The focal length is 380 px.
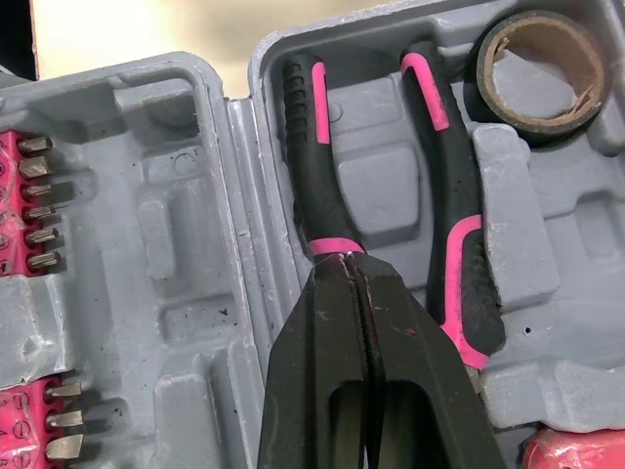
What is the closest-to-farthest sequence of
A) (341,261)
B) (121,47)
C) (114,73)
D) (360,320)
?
1. (360,320)
2. (341,261)
3. (114,73)
4. (121,47)

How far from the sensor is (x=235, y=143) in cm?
11.5

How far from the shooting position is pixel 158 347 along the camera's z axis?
0.120 m

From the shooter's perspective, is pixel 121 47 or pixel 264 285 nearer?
pixel 264 285

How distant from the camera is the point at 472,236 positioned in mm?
111

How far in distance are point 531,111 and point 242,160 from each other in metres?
0.093

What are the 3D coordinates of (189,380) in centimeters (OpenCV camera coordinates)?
(-3.7, 4.3, 11.1)

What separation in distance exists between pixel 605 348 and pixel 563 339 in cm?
1.2

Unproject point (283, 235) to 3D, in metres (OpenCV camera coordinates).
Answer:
(-0.009, 0.000, 0.113)

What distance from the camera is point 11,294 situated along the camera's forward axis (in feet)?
0.371

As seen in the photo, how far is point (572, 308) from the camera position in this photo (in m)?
0.115

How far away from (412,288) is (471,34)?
0.084 meters

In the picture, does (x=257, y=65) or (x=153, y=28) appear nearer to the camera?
(x=257, y=65)

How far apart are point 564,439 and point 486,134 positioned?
0.290ft

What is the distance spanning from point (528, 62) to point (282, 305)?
0.365ft

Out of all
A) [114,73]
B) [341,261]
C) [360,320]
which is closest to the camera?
[360,320]

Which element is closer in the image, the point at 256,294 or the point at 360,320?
the point at 360,320

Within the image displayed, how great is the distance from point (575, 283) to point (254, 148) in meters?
0.107

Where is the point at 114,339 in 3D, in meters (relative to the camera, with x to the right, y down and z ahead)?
(-0.064, 0.034, 0.121)

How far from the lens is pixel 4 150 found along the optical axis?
0.393 ft

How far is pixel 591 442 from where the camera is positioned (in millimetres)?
100

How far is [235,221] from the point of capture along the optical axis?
0.364 feet

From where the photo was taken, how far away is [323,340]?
0.203 ft
